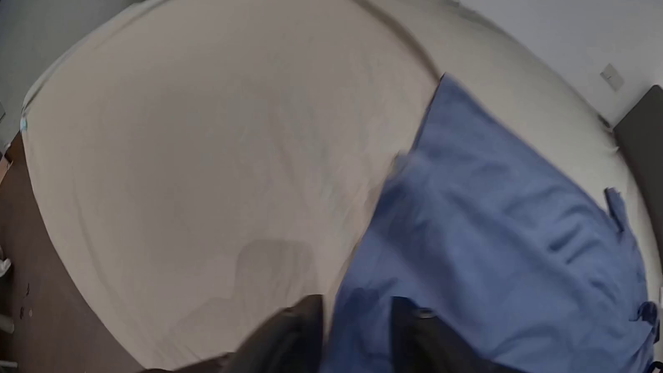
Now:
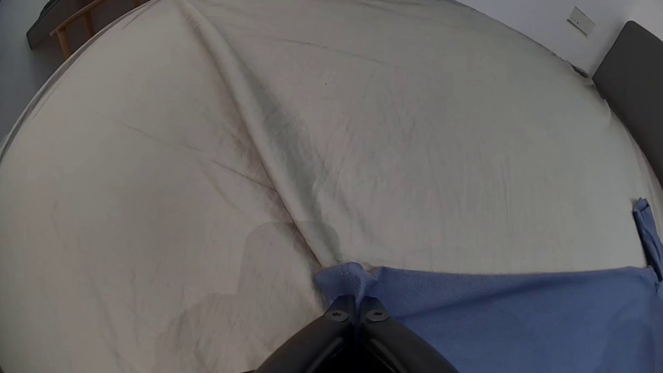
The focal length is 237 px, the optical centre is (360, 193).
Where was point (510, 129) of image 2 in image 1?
[517, 104]
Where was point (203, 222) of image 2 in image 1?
[396, 73]
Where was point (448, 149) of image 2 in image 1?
[483, 94]
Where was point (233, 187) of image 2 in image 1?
[406, 69]
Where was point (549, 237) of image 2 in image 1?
[527, 140]
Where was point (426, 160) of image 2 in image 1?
[474, 92]
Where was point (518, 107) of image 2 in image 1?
[525, 100]
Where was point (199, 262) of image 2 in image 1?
[396, 80]
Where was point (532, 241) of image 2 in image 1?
[517, 134]
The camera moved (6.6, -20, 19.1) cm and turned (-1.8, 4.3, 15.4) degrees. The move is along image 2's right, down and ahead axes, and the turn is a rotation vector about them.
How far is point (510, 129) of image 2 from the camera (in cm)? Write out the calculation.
Match in image 1: (517, 104)
Lens distortion: too large to triangulate
Depth by eye: about 21.6 cm
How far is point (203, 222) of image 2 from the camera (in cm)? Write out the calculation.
Match in image 1: (396, 73)
Lens distortion: too large to triangulate
Depth by eye: about 11.0 cm
